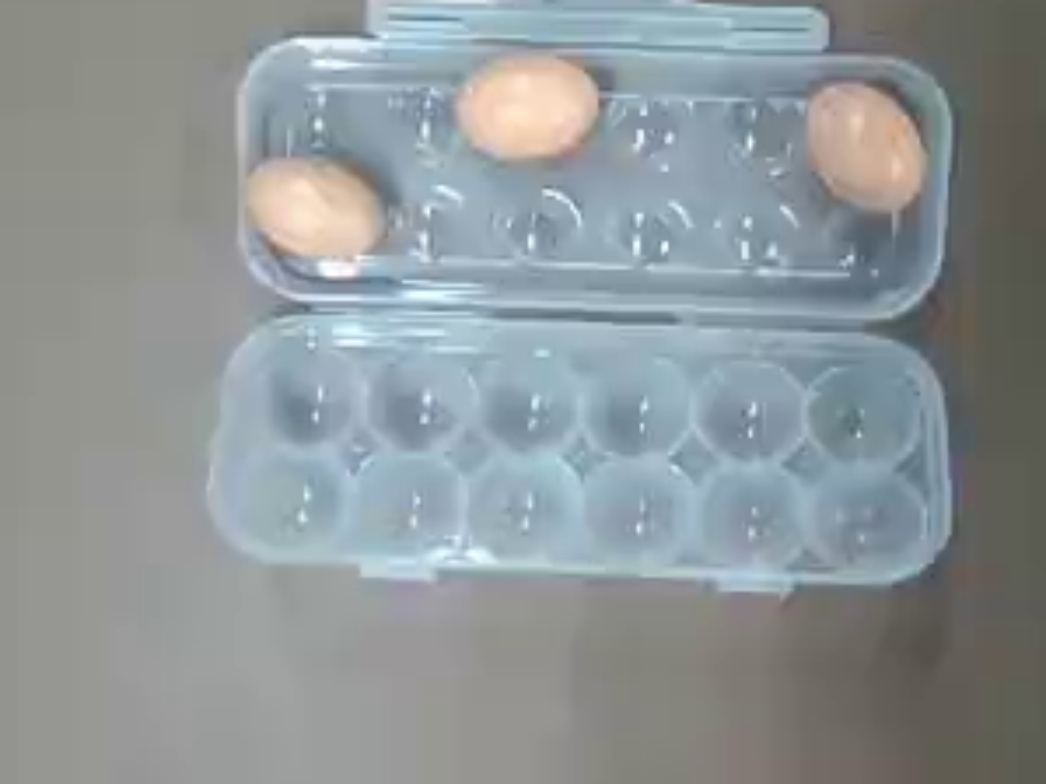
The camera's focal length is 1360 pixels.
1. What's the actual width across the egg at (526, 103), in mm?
57mm
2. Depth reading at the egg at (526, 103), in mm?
556mm
